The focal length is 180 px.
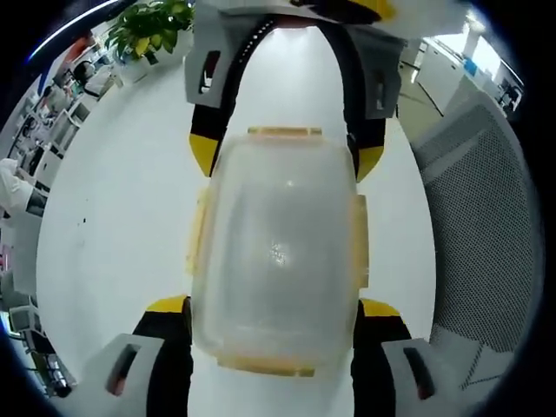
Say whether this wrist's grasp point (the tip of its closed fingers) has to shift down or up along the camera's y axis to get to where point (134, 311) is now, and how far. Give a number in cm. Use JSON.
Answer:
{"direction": "down", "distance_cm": 7.8}

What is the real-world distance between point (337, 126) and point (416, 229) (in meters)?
0.174

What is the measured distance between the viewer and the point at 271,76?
0.284 meters

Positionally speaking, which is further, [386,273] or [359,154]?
[386,273]

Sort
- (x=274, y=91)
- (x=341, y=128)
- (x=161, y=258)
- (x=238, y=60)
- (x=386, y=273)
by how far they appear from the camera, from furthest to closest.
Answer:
(x=274, y=91) → (x=341, y=128) → (x=161, y=258) → (x=386, y=273) → (x=238, y=60)

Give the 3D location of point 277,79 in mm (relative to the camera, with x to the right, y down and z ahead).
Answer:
(5, -256, 279)

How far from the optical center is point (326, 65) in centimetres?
29.6

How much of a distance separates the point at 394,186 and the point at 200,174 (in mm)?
248

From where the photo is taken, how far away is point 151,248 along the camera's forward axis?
0.193 meters

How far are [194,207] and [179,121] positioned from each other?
183 mm

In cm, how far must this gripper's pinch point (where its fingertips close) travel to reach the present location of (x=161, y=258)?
14.8

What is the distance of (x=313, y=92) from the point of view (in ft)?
0.846

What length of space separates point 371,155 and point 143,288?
0.277 metres

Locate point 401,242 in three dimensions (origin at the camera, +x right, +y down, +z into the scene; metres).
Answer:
(0.144, 0.031, 0.171)

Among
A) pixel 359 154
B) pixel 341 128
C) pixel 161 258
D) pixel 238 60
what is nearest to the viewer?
pixel 238 60

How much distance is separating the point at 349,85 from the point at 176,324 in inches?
6.16

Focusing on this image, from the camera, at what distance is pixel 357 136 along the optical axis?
0.330 feet

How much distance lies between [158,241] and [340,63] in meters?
0.250

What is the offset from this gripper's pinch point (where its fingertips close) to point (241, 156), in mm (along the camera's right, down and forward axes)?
(-30, -107, 46)

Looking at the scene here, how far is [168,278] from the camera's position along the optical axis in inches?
7.06

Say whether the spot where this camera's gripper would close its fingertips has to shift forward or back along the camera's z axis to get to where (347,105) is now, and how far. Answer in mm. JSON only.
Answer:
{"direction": "back", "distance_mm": 28}

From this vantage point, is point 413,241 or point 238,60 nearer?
point 238,60

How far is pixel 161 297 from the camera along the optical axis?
0.172 metres

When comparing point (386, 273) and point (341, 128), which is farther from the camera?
point (341, 128)

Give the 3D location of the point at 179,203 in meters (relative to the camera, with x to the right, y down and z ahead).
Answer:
(-0.119, -0.014, 0.208)

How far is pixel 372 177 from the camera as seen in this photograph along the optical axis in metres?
0.199

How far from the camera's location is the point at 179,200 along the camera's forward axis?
21.0 cm
